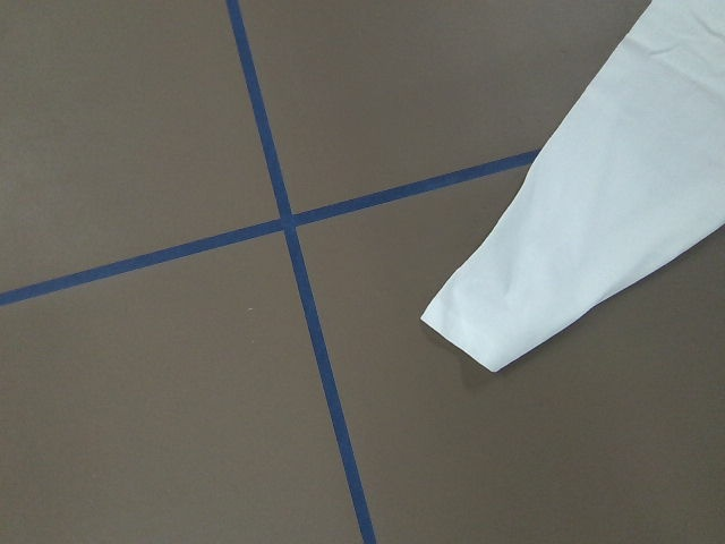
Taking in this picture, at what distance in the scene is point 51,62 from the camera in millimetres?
443

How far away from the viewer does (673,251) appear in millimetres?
418

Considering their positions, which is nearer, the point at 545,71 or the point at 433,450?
the point at 433,450

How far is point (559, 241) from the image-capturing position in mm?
421

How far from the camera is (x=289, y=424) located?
413 mm

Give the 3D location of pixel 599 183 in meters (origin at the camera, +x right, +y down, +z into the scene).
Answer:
(0.192, -0.075, 0.426)

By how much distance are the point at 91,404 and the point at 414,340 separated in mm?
260

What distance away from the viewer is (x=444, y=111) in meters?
0.437

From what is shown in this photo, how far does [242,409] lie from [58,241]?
8.00 inches

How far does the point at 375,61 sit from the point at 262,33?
3.89 inches

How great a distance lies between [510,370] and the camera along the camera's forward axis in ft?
1.365

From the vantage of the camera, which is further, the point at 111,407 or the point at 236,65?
the point at 236,65

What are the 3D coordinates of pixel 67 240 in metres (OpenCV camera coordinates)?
(-0.240, -0.028, 0.428)

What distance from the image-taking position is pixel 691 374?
16.32 inches

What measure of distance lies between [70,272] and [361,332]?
9.46 inches

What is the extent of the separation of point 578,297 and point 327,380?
0.207 m

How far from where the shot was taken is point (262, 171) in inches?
17.05

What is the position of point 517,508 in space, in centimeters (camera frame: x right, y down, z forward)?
(11.9, 18.0, 40.6)

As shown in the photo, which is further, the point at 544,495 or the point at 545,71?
the point at 545,71

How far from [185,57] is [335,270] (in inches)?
8.69

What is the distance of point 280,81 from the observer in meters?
0.440
